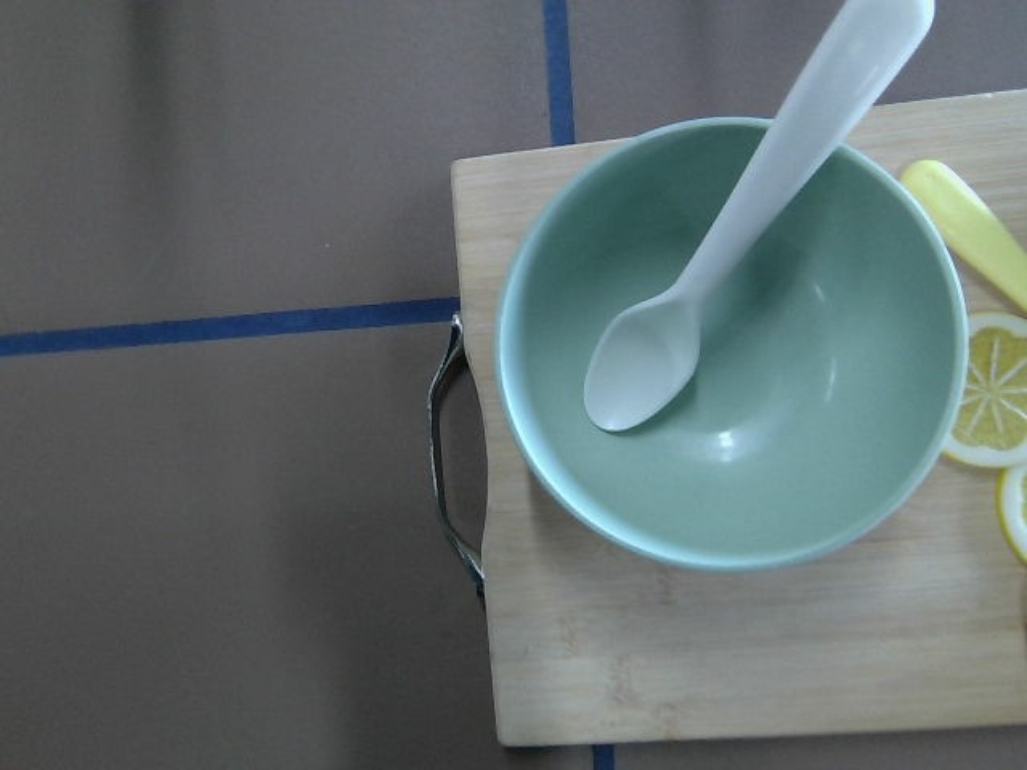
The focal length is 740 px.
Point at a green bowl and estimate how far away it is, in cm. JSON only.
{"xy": [814, 413], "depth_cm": 25.5}
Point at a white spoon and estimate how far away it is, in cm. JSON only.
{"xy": [647, 352], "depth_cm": 26.0}
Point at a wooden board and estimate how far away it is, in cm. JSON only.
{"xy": [896, 632], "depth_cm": 28.1}
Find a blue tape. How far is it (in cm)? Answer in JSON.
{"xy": [419, 312], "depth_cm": 32.2}
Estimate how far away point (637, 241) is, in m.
0.266
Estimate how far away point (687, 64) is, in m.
0.314
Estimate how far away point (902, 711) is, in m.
0.280
